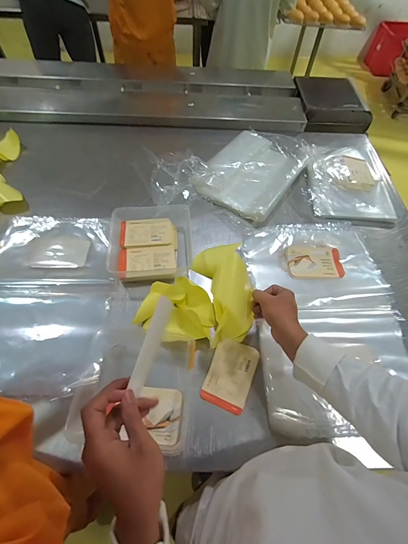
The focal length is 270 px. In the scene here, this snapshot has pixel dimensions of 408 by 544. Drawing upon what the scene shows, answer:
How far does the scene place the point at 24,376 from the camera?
537mm

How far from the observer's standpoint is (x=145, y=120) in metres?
1.002

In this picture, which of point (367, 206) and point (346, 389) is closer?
point (346, 389)

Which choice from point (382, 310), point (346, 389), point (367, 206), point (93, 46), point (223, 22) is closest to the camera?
point (346, 389)

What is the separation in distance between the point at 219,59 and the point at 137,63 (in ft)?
1.516

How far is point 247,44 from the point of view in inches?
56.16

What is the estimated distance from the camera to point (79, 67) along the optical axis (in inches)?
58.49

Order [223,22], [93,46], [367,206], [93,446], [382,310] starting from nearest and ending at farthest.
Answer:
[93,446]
[382,310]
[367,206]
[223,22]
[93,46]

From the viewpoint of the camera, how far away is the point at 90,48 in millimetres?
1706

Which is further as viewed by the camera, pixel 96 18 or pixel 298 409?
pixel 96 18

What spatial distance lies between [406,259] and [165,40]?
5.250ft

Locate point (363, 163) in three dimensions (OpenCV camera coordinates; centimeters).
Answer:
(52.3, -35.5, 88.1)

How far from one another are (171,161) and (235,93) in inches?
20.14

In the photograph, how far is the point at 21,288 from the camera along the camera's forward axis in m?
0.623

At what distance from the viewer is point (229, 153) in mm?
871

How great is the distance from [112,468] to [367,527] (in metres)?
0.227

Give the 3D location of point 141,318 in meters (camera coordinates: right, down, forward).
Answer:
(-0.132, 0.098, 0.563)

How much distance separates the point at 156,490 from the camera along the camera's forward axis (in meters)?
0.266

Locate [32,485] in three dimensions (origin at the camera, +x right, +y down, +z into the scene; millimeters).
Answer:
(-196, 244, 306)

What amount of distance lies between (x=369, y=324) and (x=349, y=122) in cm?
86.9

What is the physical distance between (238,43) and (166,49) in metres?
0.393

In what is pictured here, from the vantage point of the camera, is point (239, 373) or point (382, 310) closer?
point (239, 373)

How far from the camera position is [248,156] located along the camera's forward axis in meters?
0.866
